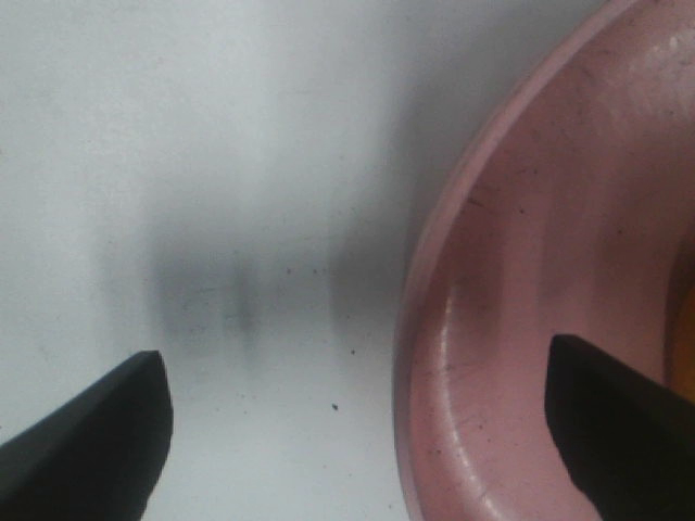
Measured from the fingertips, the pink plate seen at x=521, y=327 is 54mm away.
